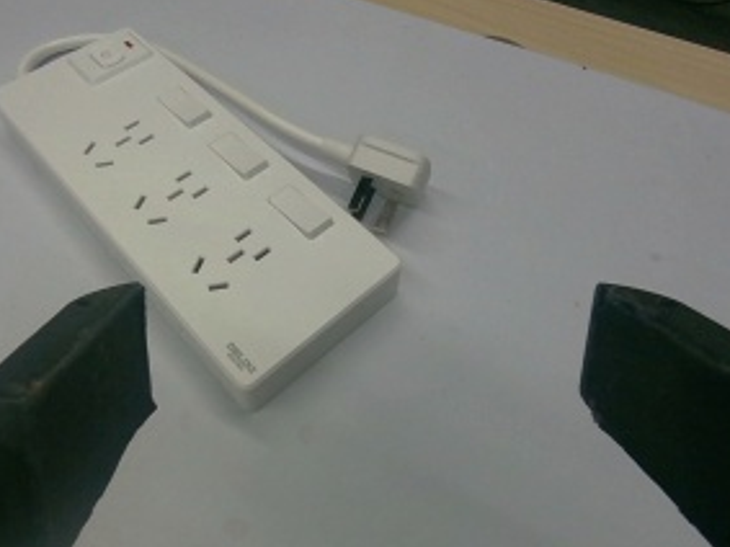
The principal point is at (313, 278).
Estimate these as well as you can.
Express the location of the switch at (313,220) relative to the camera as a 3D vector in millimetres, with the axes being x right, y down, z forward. (0, -24, 241)
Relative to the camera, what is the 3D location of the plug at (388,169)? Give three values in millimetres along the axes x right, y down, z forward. (33, -48, 249)
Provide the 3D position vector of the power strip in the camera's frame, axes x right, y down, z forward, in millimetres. (-19, -2, 229)
